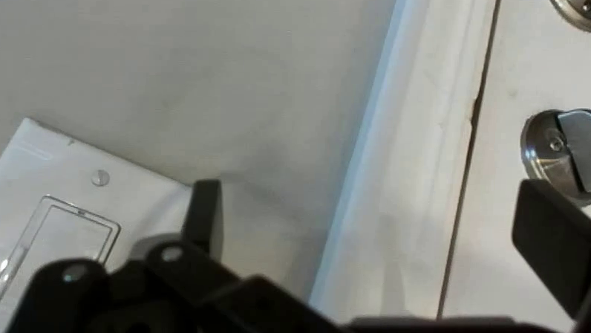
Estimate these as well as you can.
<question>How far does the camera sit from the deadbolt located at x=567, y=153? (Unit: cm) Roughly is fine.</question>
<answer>35</answer>
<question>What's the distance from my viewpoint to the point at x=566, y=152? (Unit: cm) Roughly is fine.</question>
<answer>35</answer>
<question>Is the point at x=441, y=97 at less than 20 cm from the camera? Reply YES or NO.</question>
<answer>NO</answer>
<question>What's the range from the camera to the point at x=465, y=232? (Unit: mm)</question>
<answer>310</answer>
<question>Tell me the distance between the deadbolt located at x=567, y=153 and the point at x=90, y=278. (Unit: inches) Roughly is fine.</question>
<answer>13</answer>
